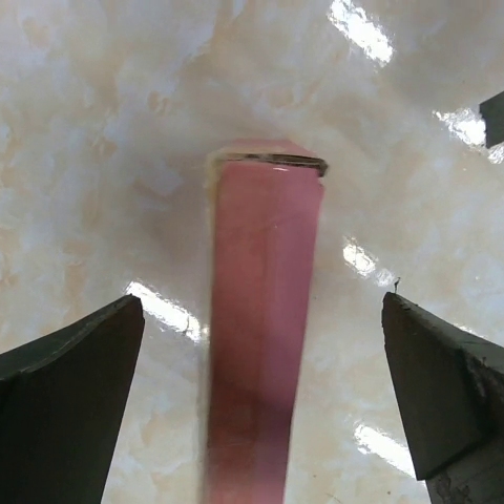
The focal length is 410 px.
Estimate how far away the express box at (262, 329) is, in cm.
10.5
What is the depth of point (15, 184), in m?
0.173
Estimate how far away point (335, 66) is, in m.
0.163
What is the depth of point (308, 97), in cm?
16.6
